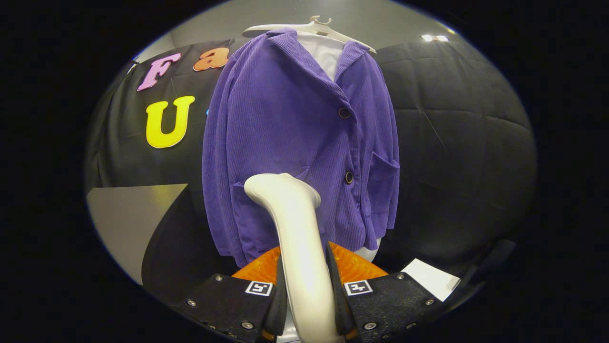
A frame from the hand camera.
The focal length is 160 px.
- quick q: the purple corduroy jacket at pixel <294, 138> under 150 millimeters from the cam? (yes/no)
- no
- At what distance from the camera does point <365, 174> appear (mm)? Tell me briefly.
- Depth: 266 millimeters.
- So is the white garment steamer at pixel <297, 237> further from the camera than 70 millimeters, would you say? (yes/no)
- yes
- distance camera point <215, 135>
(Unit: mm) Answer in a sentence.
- That's 206 millimeters.
